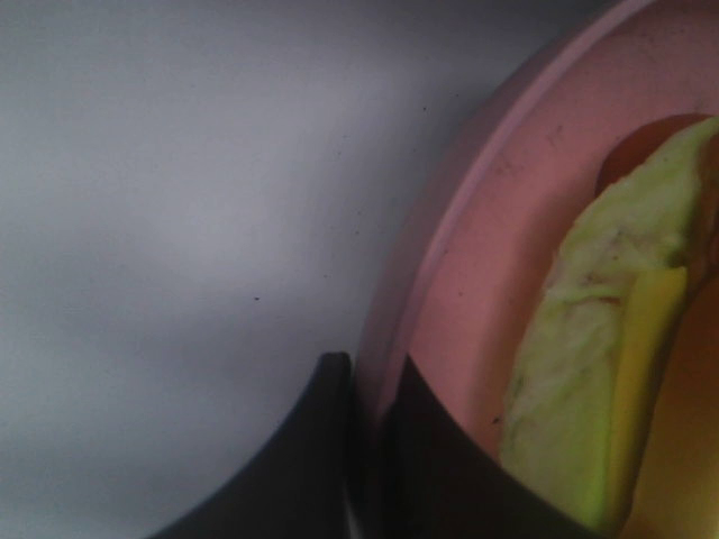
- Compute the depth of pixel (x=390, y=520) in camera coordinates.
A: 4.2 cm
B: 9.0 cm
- B
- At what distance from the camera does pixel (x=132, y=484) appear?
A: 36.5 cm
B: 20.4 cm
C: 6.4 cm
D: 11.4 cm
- B
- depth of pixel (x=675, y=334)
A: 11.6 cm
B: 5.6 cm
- A
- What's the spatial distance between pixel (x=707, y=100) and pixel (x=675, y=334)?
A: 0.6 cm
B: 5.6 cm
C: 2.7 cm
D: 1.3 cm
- B
